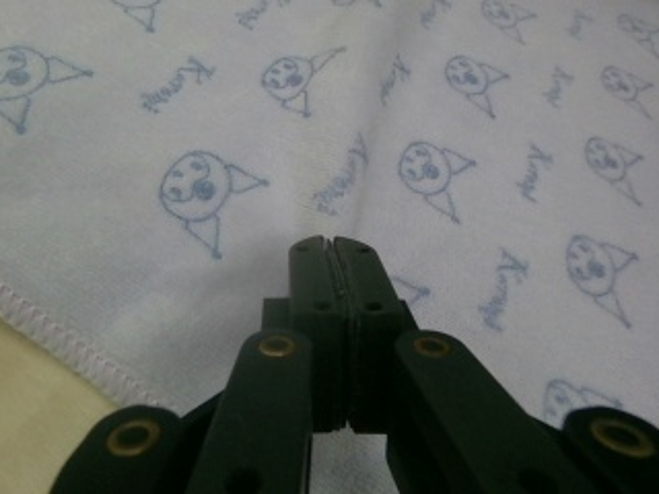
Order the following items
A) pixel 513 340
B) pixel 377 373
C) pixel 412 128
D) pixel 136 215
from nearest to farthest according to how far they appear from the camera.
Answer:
pixel 377 373 < pixel 136 215 < pixel 513 340 < pixel 412 128

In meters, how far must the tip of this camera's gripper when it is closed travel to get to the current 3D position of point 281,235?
0.017

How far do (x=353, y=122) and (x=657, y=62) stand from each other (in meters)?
0.208

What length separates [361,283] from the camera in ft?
0.283

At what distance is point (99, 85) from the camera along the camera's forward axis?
12.8cm

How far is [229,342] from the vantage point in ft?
0.326

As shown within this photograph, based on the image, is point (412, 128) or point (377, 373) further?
point (412, 128)

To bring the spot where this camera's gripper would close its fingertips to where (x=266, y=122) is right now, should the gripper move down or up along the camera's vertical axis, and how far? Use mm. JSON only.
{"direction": "up", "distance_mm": 49}

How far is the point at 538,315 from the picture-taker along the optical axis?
0.505 ft

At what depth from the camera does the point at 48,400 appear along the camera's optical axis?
0.281ft

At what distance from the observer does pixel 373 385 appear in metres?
0.079

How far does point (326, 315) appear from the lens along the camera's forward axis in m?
0.078

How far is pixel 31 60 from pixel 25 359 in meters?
0.087

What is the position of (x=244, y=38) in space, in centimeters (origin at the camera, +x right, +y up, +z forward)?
(-3.3, 8.0, 16.9)

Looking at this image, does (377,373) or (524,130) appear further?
(524,130)

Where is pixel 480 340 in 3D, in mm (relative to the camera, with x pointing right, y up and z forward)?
(45, -28, 138)

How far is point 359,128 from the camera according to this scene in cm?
16.4

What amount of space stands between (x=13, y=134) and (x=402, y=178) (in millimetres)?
121

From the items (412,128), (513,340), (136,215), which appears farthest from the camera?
(412,128)

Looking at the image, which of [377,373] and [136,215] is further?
[136,215]

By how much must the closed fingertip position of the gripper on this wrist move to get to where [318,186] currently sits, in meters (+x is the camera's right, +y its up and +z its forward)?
(-0.002, 0.026, 0.023)

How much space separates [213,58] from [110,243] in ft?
0.294

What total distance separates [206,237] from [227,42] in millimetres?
93

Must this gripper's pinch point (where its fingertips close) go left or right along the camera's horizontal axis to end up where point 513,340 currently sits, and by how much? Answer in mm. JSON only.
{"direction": "right", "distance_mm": 58}

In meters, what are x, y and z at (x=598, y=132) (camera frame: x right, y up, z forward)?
(0.123, 0.053, 0.217)

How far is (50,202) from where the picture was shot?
10.0 cm
